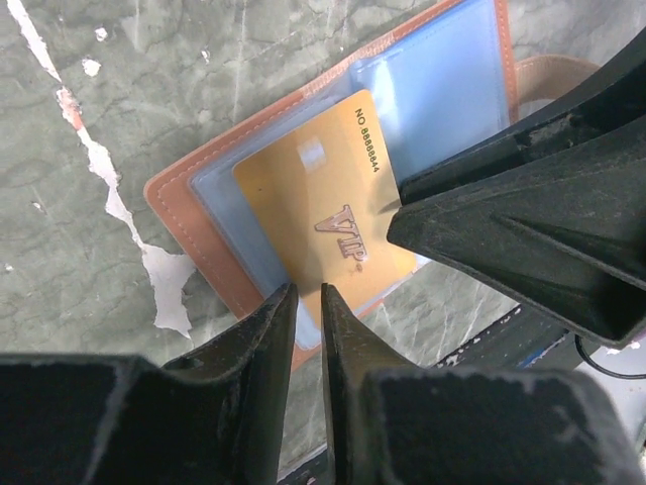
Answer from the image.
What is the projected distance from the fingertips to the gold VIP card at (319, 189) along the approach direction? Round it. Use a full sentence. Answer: The gold VIP card at (319, 189) lies ahead of the gripper tips, along the gripper axis, by 1 in.
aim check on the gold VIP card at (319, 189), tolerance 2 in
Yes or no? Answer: yes
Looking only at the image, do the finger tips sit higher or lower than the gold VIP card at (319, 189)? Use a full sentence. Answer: In the image, the finger tips appear lower than the gold VIP card at (319, 189).
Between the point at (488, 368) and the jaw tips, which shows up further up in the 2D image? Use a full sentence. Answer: In the 2D image, the jaw tips appear further up.
